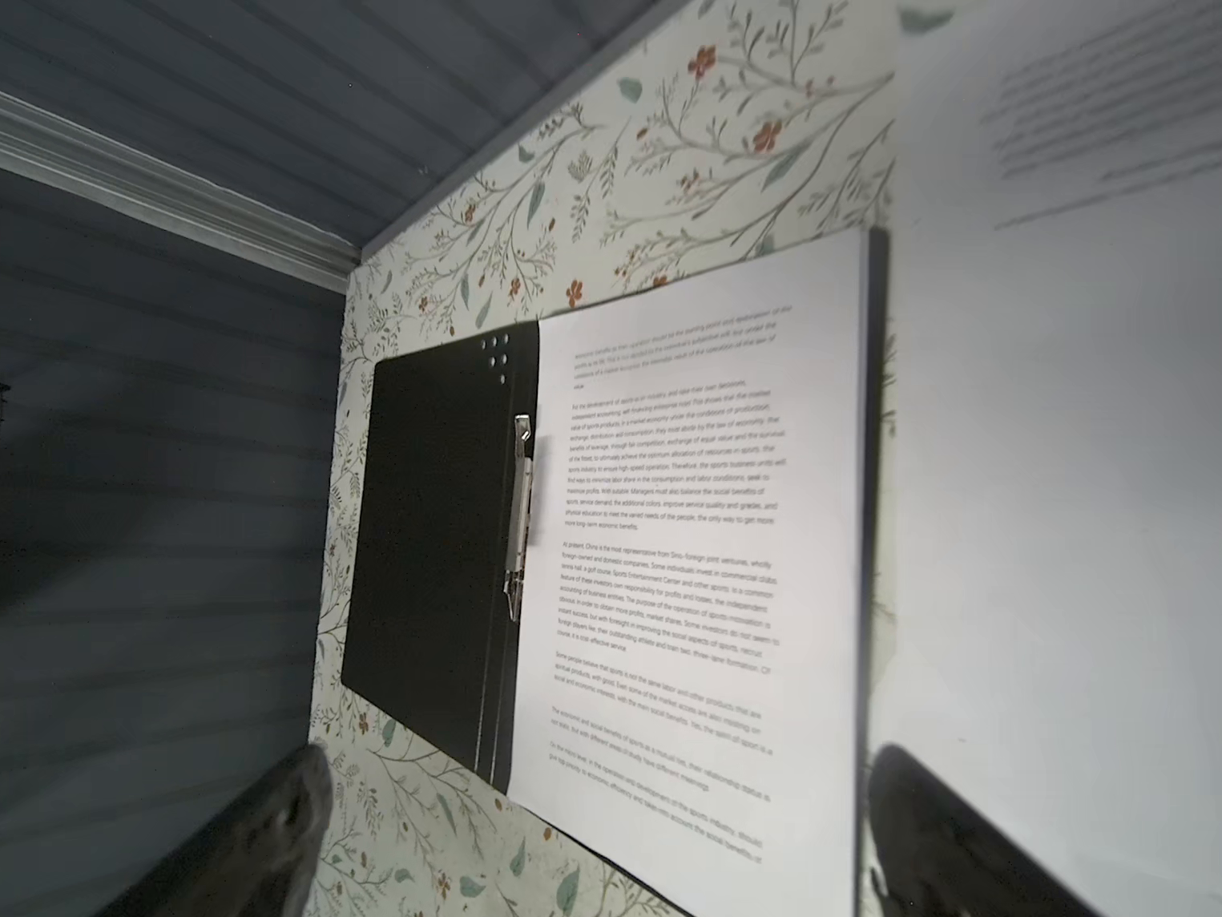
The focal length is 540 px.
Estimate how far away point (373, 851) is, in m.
0.465
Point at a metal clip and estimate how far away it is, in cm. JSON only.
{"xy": [525, 418], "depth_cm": 36.9}
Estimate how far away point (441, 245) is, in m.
0.507
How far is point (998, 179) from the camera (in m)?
0.213
